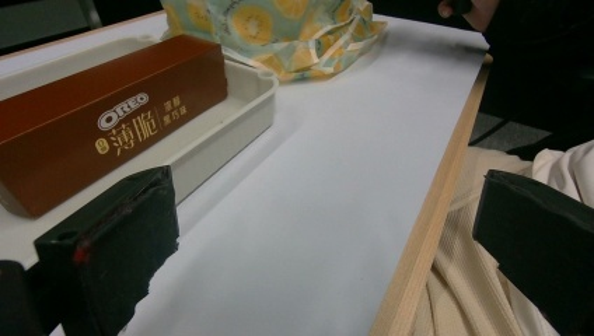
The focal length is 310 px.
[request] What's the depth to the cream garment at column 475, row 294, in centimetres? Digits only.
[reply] 20.4
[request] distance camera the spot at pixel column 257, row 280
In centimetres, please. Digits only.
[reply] 17.2
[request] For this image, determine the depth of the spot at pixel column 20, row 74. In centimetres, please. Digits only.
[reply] 26.3
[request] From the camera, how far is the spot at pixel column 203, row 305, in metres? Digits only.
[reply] 0.161
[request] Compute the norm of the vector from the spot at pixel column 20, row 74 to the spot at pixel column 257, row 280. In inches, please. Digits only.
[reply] 10.9
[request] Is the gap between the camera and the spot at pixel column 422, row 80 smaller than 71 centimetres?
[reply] yes
